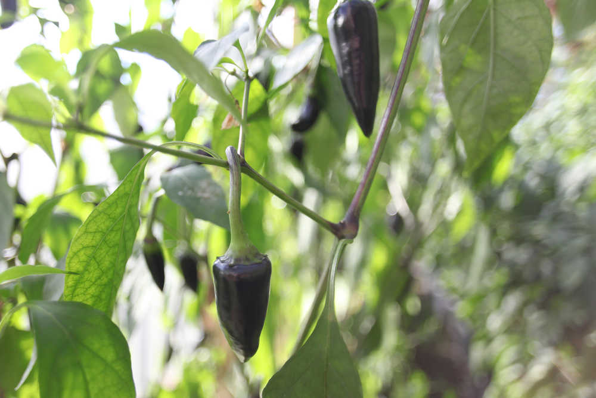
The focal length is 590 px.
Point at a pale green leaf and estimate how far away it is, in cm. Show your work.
Position in the image: (105, 244)
Opposite edges: (82, 302), (146, 155)
Size in pixels = sqrt((146 - 82)^2 + (302 - 155)^2) = 160 px
Real size: about 4.9 cm
Depth = focal length * real size / size in pixels = 590 * 4.9 / 160 = 18.1 cm
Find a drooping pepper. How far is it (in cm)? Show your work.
Position in the image: (241, 278)
Opposite edges: (230, 146), (245, 361)
Size in pixels = sqrt((245 - 230)^2 + (361 - 146)^2) = 216 px
Real size: about 6.1 cm
Depth = focal length * real size / size in pixels = 590 * 6.1 / 216 = 16.7 cm
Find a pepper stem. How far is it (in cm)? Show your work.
Position in the image: (233, 211)
Opposite edges: (230, 145), (243, 262)
Size in pixels = sqrt((243 - 230)^2 + (262 - 145)^2) = 118 px
Real size: about 3.4 cm
Depth = focal length * real size / size in pixels = 590 * 3.4 / 118 = 17.0 cm
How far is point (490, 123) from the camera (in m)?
0.205
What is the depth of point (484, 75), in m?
0.203
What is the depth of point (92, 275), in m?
0.179
